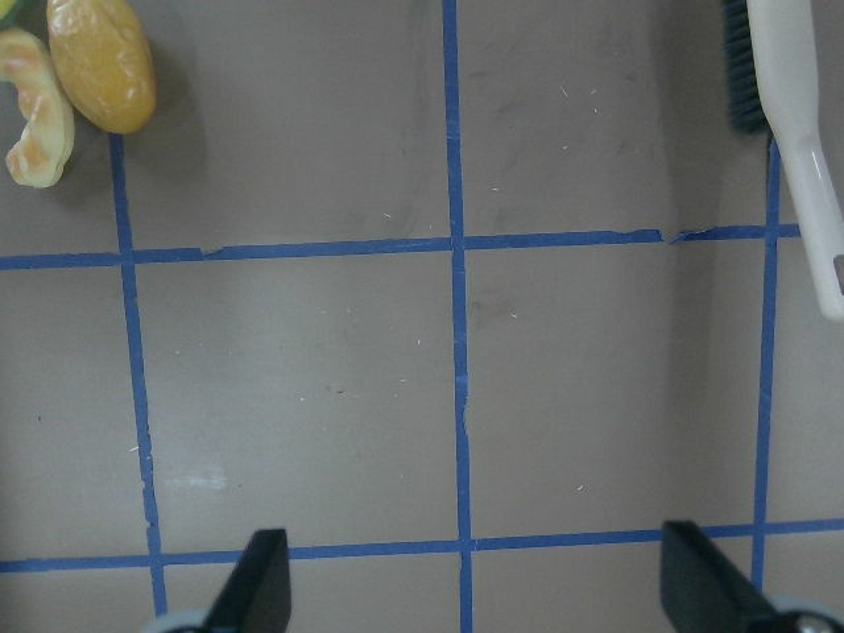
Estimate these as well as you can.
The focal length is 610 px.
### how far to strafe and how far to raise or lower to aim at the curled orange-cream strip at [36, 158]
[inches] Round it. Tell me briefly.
Move 11 in left and 5 in up to align with the curled orange-cream strip at [36, 158].

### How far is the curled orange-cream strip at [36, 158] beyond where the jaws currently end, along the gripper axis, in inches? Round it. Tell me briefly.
Estimated 10 in.

